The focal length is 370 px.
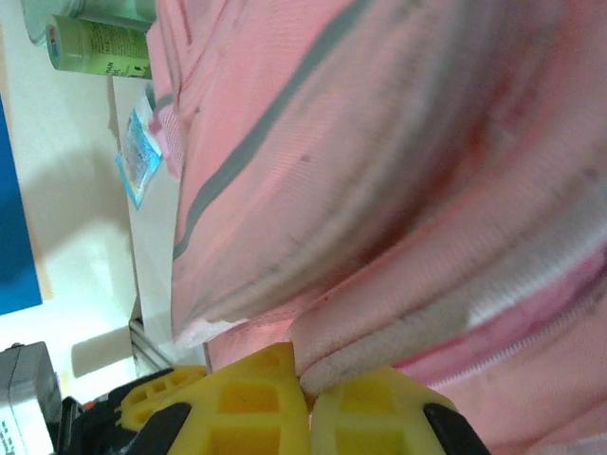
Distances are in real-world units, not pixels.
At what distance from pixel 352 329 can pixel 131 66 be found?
423 mm

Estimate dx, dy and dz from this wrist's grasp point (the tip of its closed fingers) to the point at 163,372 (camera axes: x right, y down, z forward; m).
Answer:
(-0.091, 0.060, 0.147)

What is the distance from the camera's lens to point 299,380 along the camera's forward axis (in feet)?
0.234

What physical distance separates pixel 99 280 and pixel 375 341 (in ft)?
2.265

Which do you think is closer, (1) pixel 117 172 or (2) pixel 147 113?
(2) pixel 147 113

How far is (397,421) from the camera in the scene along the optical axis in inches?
2.33

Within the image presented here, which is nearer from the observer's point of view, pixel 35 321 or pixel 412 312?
pixel 412 312

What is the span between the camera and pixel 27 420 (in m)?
0.167

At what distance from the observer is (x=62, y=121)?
567 mm

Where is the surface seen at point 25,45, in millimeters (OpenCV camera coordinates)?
(-390, -257, 522)

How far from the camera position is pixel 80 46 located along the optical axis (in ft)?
1.159

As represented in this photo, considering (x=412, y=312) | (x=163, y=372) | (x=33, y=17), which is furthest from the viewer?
(x=33, y=17)

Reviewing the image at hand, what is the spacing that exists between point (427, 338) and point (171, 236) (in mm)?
477

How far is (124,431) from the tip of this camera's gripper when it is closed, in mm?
160

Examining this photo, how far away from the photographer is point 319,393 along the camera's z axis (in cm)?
6.7

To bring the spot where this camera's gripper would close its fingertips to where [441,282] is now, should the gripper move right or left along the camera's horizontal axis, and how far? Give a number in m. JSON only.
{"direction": "right", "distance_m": 0.023}

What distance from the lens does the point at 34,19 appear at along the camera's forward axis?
1.407 feet

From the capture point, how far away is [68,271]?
610 mm

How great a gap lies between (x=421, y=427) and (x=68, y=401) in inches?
10.21

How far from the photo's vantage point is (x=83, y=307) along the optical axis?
63.7 centimetres

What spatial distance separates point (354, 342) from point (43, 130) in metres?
0.648

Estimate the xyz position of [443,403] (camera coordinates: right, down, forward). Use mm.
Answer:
(24, 30, 64)

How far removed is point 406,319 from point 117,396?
0.222 metres

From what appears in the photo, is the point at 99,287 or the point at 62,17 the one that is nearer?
the point at 62,17

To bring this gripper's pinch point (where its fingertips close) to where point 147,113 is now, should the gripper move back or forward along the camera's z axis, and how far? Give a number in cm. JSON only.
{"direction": "forward", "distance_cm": 35.2}

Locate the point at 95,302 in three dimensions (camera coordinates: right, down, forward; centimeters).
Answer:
(-36.2, 13.2, 64.8)

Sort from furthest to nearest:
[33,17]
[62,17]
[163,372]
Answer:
[33,17]
[62,17]
[163,372]
